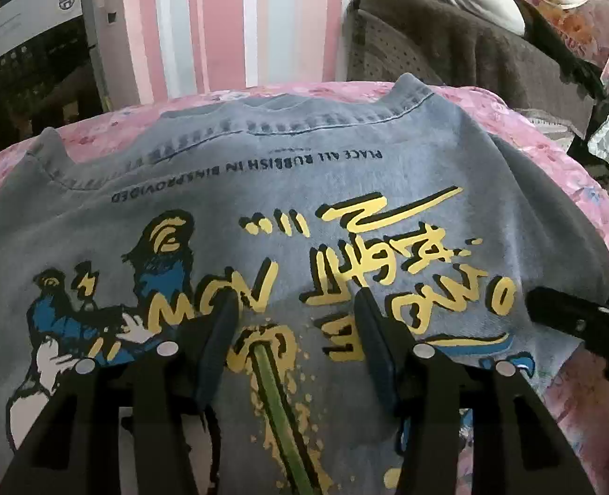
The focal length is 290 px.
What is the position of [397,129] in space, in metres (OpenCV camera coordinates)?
(0.074, -0.091, 0.208)

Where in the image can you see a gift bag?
(572,3)

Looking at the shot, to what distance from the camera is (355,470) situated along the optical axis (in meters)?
0.073

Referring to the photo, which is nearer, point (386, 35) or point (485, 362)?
point (485, 362)

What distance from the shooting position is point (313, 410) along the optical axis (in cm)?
9.0

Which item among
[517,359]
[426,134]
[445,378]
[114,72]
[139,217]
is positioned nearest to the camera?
[445,378]

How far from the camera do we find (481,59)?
1.293ft

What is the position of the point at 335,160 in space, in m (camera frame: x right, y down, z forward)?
(0.019, -0.053, 0.172)

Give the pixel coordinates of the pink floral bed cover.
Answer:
[577,186]

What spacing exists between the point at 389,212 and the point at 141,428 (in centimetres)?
15.1

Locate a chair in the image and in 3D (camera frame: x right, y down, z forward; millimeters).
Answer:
(458, 46), at (301, -373, 396)

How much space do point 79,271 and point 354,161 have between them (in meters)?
0.170

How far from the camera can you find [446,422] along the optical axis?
52 mm

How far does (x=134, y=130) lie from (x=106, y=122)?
80 mm

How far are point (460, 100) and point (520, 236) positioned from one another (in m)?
0.350

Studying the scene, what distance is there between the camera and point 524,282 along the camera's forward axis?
12.4 cm

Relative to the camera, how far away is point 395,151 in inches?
7.29

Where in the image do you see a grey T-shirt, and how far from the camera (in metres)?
(295, 186), 0.156 metres

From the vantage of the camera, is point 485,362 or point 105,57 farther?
point 105,57

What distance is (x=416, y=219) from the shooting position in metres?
0.158

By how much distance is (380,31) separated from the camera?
22.77 inches

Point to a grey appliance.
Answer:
(27, 32)
